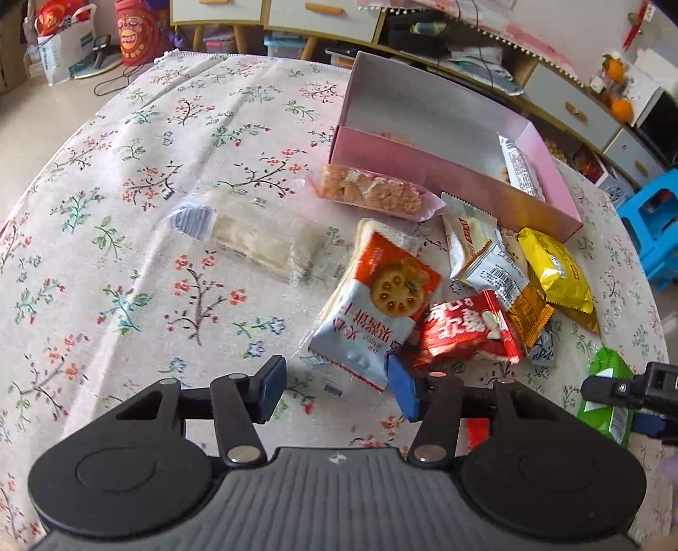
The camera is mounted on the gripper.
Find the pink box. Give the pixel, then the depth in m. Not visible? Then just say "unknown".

<444, 178>, 0.226m

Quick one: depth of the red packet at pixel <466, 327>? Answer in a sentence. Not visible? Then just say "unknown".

The picture puts the red packet at pixel <466, 327> at a depth of 0.165m.

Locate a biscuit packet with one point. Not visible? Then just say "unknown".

<372, 313>

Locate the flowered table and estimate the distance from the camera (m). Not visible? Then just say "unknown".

<127, 212>, 0.189m

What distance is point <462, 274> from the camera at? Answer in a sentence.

The camera is separated from point <462, 274> by 0.196m.

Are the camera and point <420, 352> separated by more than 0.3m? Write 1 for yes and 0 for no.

0

